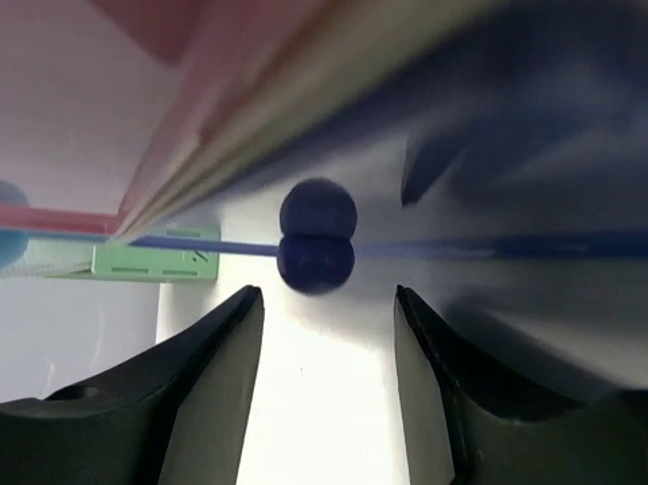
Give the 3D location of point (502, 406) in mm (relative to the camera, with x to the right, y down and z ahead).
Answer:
(24, 22, 68)

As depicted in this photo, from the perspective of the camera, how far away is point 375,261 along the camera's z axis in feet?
0.597

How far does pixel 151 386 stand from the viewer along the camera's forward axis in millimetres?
80

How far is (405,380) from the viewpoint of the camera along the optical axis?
0.399 feet

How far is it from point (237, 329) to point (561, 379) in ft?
0.224

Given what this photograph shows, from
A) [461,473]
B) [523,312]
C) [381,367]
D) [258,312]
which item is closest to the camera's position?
[461,473]

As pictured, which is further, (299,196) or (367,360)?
(367,360)

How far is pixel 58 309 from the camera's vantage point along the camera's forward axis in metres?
0.759

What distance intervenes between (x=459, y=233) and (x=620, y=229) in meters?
0.048

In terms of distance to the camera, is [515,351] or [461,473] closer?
[461,473]

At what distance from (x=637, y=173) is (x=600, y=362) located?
0.117 ft

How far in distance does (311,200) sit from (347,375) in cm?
9.1

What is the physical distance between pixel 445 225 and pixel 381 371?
0.186 ft

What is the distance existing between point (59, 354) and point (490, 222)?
769mm

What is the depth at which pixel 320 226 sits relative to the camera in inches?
5.05

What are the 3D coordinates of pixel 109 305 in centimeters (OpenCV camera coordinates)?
(-31.4, 9.3, 78.5)

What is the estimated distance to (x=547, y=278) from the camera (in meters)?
0.110

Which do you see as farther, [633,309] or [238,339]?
[238,339]

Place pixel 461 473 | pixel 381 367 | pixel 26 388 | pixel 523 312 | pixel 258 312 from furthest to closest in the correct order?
pixel 26 388
pixel 381 367
pixel 258 312
pixel 523 312
pixel 461 473

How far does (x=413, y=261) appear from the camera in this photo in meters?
0.160

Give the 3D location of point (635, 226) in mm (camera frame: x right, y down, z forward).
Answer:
(56, -3, 92)

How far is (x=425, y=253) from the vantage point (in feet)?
0.505

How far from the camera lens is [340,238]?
0.132 meters
